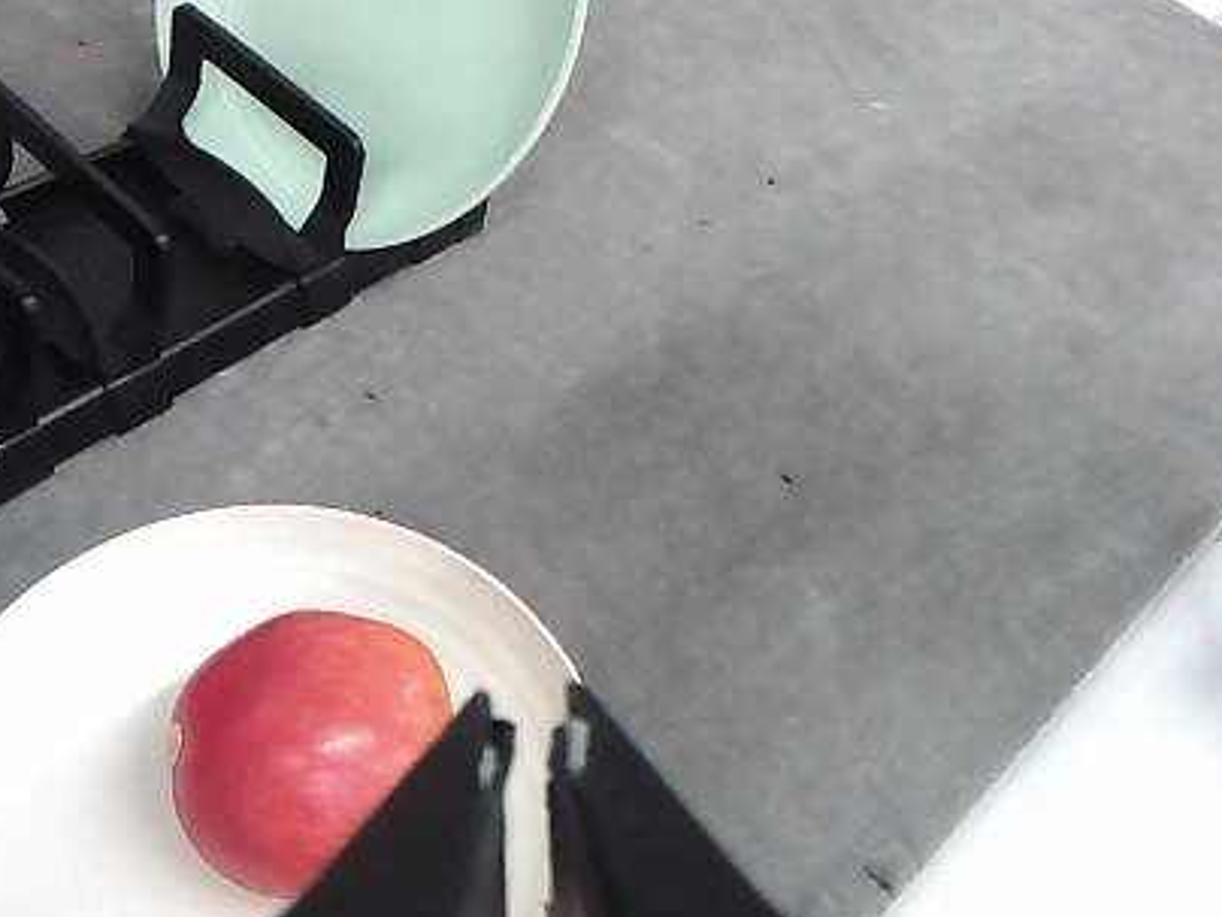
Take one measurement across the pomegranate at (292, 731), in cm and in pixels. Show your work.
Real size ≈ 7.8 cm
Opposite edges: (195, 846), (385, 624)
Size in pixels = √((385 - 195)² + (846 - 624)²) = 292 px
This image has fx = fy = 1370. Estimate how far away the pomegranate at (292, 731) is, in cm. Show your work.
Depth = focal length × real size / size in pixels = 1370 × 7.8 / 292 = 36.6 cm
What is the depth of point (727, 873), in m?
0.092
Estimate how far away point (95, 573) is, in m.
0.439
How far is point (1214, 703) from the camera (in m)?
0.514
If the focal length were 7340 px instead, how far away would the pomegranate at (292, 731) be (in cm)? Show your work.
Depth = focal length × real size / size in pixels = 7340 × 7.8 / 292 = 196.1 cm
